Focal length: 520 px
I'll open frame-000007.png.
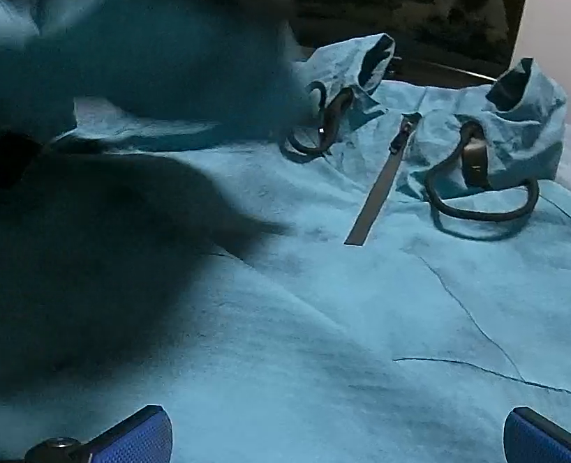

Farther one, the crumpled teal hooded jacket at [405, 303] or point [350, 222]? point [350, 222]
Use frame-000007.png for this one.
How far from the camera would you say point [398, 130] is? 45.4 centimetres
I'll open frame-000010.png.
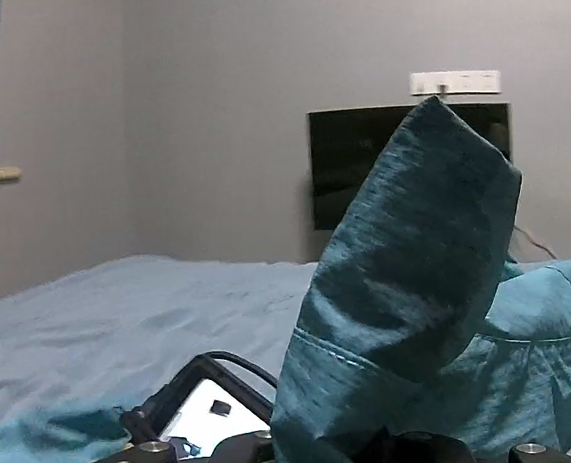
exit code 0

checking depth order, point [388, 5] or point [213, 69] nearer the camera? point [388, 5]
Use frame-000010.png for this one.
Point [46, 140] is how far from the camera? 230.9 centimetres
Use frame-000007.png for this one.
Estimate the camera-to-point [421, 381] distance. 21.3 centimetres
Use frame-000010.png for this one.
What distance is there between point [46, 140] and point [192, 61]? 81.6 centimetres
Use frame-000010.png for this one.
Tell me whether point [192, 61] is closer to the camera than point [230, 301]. no
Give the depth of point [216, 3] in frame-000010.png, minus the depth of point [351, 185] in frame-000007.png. 201.6 centimetres
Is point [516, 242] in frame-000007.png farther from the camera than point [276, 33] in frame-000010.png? no
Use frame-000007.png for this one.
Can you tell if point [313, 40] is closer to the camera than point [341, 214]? no
